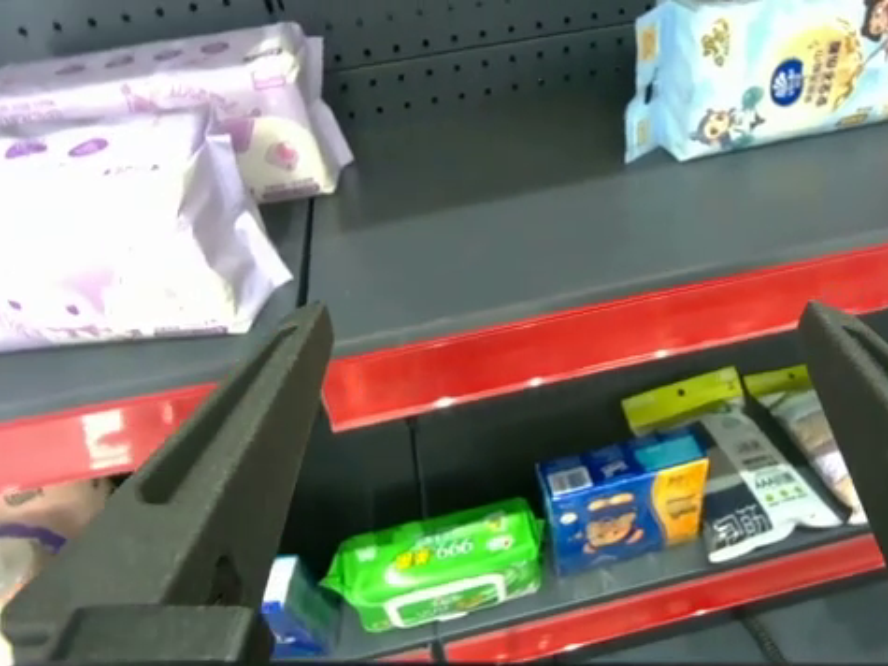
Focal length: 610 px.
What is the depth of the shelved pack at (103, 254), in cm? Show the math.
Physical size ≈ 12.1 cm
Endpoints: (93, 124), (110, 339)
Size in pixels = √((110 - 93)² + (339 - 124)²) = 216 px
Depth = focal length · physical size / size in pixels = 610 · 12.1 / 216 = 34.2 cm
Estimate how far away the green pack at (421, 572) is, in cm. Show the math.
Physical size ≈ 20.1 cm
Endpoints: (337, 592), (539, 545)
Size in pixels = √((539 - 337)² + (592 - 545)²) = 207 px
Depth = focal length · physical size / size in pixels = 610 · 20.1 / 207 = 59.2 cm
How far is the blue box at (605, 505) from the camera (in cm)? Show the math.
Physical size ≈ 15.9 cm
Endpoints: (549, 520), (704, 479)
Size in pixels = √((704 - 549)² + (520 - 479)²) = 160 px
Depth = focal length · physical size / size in pixels = 610 · 15.9 / 160 = 60.6 cm
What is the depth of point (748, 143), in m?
0.453
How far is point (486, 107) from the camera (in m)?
0.573
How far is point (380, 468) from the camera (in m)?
0.802
